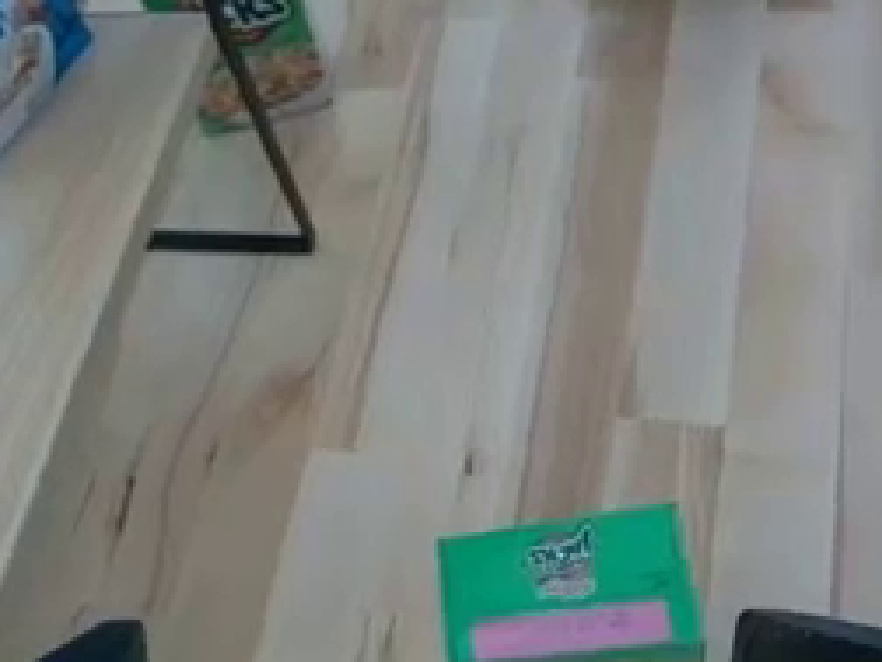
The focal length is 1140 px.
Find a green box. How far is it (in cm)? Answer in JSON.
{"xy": [572, 635], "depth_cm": 31.8}
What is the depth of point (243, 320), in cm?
55.6
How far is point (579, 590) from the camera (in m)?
0.324
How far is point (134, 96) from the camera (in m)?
0.426
